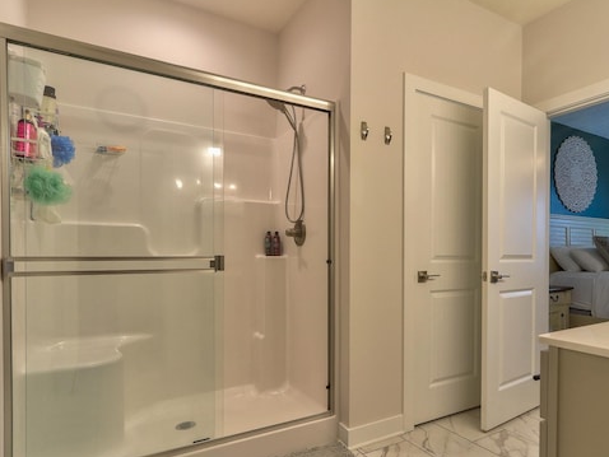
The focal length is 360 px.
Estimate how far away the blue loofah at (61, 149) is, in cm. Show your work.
Edges: (61, 135), (61, 166)
True size ~ 15.5 cm
Apparent size = 166 - 135 = 31 px
Distance from the camera = focal length * true size / apparent size = 360 * 15.5 / 31 = 180.0 cm
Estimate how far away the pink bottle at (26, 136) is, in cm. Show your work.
Edges: (26, 113), (25, 158)
True size ~ 18.3 cm
Apparent size = sqrt((26 - 25)**2 + (158 - 113)**2) = 45 px
Distance from the camera = focal length * true size / apparent size = 360 * 18.3 / 45 = 146.4 cm
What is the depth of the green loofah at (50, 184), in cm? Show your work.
Edges: (23, 186), (70, 186)
True size ~ 20.0 cm
Apparent size = 70 - 23 = 47 px
Distance from the camera = focal length * true size / apparent size = 360 * 20.0 / 47 = 153.2 cm
